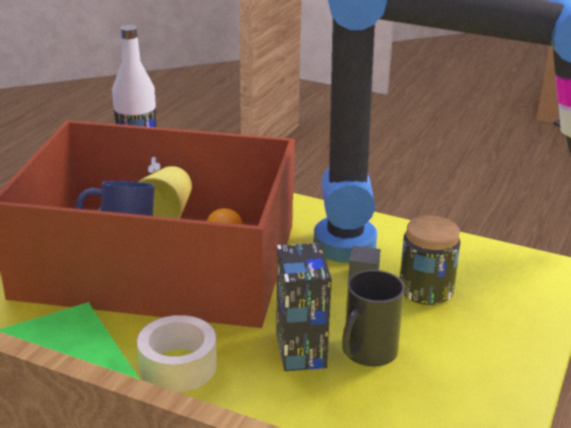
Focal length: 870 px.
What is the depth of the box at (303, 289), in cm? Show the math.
Real size ≈ 17.3 cm
Endpoints: (302, 369), (304, 244)
Size in the image = sqrt((304 - 302)^2 + (369 - 244)^2) = 125 px
Depth = focal length * real size / size in the image = 870 * 17.3 / 125 = 120.4 cm
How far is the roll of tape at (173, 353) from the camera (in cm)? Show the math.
Real size ≈ 10.1 cm
Endpoints: (139, 355), (215, 352)
Size in the image = sqrt((215 - 139)^2 + (355 - 352)^2) = 76 px
Depth = focal length * real size / size in the image = 870 * 10.1 / 76 = 115.6 cm
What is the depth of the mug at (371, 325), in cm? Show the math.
Real size ≈ 13.4 cm
Endpoints: (368, 366), (377, 270)
Size in the image = sqrt((377 - 368)^2 + (366 - 270)^2) = 96 px
Depth = focal length * real size / size in the image = 870 * 13.4 / 96 = 121.4 cm
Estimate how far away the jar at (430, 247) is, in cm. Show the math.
Real size ≈ 13.7 cm
Endpoints: (424, 304), (435, 215)
Size in the image = sqrt((435 - 424)^2 + (304 - 215)^2) = 90 px
Depth = focal length * real size / size in the image = 870 * 13.7 / 90 = 132.4 cm
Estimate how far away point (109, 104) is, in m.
3.765
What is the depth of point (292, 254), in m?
1.174
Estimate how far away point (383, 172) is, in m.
3.246
